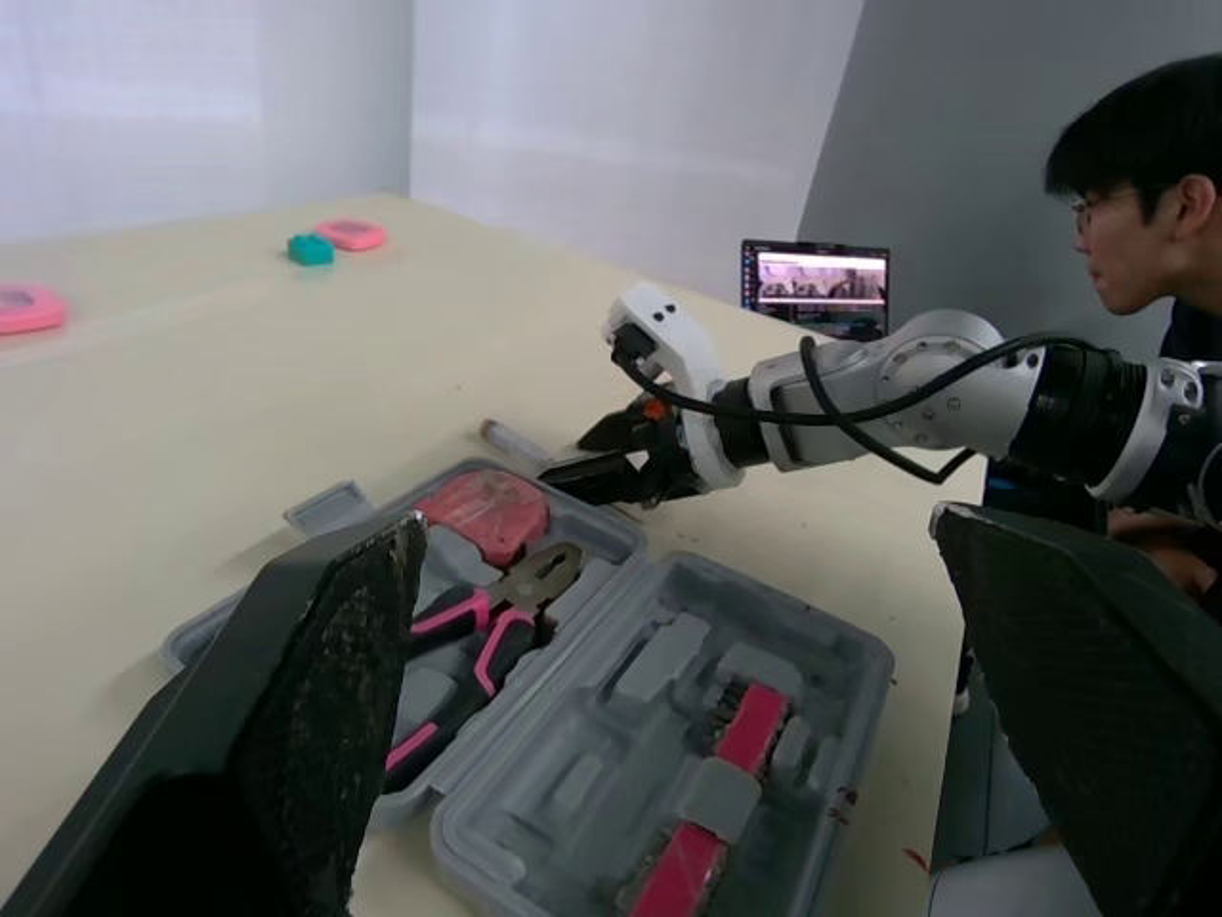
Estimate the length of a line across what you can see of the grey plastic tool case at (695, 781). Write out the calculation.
Real span ≈ 12.6 cm
Endpoints: (503, 691), (833, 846)
Span in the image = √((833 − 503)² + (846 − 691)²) = 365 px
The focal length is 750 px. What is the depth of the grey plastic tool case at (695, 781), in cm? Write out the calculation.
Depth = focal length × real span ÷ span in the image = 750 × 12.6 ÷ 365 = 25.9 cm
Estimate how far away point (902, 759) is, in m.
0.301
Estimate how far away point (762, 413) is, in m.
0.355
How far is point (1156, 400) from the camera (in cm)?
29.9
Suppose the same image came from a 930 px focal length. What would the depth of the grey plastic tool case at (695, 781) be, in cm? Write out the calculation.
Depth = focal length × real span ÷ span in the image = 930 × 12.6 ÷ 365 = 32.1 cm
